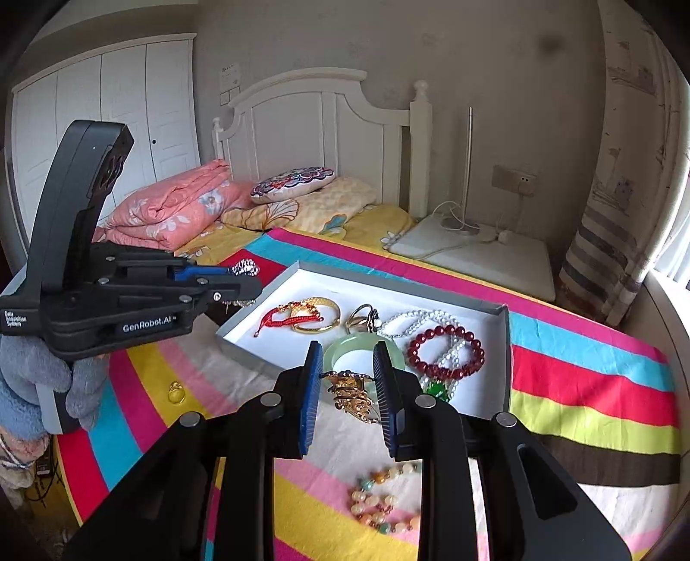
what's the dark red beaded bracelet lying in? a shallow white box with grey sides
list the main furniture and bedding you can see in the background wardrobe, headboard, pillows, folded pink quilt, bedside table
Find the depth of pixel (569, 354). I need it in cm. 23.7
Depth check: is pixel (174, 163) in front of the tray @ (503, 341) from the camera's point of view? nope
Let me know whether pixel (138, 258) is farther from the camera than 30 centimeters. nope
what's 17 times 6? 102
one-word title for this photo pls Jewelry
